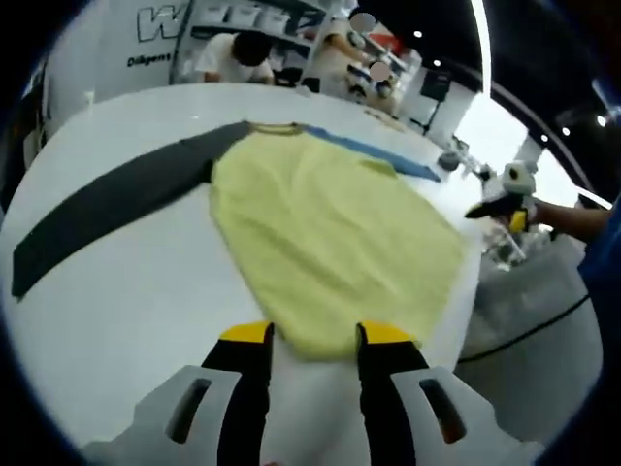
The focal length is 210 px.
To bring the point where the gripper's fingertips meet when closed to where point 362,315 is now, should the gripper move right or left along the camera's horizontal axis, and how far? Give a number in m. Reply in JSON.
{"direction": "right", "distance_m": 0.048}

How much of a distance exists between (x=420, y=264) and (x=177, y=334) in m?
0.30

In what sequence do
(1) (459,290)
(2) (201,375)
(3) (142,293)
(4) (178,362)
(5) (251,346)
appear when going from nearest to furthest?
(2) (201,375)
(5) (251,346)
(4) (178,362)
(3) (142,293)
(1) (459,290)

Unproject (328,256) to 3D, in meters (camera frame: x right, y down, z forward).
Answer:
(0.015, 0.025, 0.230)

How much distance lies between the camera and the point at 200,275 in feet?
0.57

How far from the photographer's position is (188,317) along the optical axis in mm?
140

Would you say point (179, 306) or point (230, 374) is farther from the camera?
point (179, 306)

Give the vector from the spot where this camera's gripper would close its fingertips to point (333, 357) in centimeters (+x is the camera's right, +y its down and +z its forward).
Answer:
(1.8, 5.3, 2.6)

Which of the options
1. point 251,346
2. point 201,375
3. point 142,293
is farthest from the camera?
point 142,293

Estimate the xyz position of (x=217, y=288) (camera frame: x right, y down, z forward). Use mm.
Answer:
(-90, 50, 171)

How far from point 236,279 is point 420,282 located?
22.3 centimetres

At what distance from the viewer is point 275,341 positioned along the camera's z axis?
0.15m

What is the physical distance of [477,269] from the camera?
31.0 centimetres

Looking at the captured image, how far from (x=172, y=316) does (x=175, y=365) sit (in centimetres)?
4.5

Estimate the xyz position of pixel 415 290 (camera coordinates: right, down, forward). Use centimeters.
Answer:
(12.5, 7.0, 22.9)

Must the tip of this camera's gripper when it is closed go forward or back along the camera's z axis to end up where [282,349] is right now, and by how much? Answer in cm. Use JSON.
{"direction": "forward", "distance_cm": 2.3}

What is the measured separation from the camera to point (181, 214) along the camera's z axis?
0.23 meters

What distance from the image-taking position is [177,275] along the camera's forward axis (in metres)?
0.17

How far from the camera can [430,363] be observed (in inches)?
6.20

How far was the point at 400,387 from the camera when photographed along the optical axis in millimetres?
53

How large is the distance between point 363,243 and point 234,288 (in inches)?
6.59

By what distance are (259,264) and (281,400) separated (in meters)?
0.13

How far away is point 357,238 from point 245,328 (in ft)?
0.66

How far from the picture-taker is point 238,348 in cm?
7.8

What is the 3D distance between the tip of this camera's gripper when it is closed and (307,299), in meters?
0.06

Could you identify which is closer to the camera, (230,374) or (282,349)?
(230,374)
